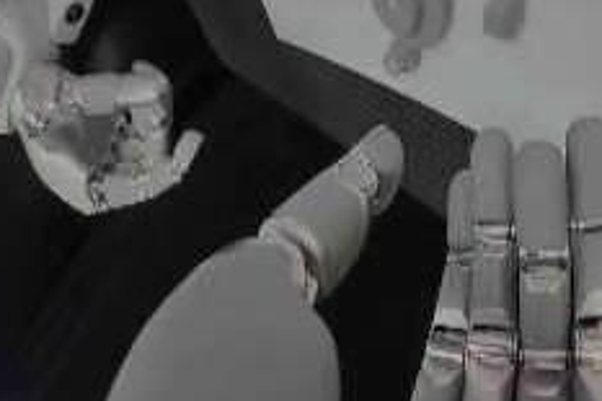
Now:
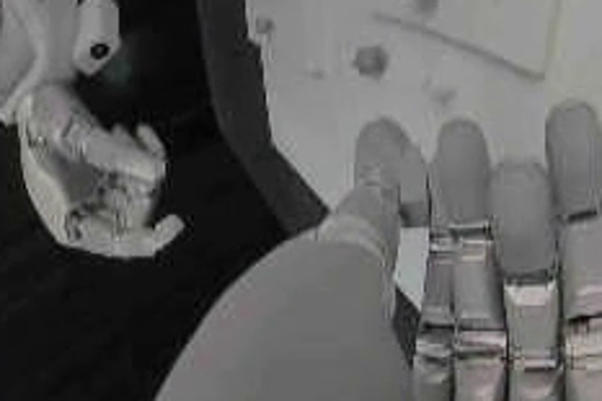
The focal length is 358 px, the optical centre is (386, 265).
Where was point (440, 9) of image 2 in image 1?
out of view
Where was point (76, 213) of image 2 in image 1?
[94, 177]
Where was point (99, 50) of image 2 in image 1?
[74, 13]
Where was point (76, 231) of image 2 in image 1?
[98, 194]
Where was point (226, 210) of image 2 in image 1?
[251, 141]
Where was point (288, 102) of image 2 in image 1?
out of view
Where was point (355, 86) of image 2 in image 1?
out of view
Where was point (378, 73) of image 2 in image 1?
out of view
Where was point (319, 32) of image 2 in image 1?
out of view
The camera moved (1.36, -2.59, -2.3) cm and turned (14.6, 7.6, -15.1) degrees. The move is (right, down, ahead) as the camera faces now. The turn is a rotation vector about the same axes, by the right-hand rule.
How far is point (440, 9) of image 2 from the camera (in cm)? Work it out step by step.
In image 1: out of view, so can't triangulate
Estimated depth ≈ 14.9 cm
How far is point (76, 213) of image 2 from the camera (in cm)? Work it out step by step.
In image 1: (94, 177)
Lens distortion: too large to triangulate
Estimated depth ≈ 23.0 cm
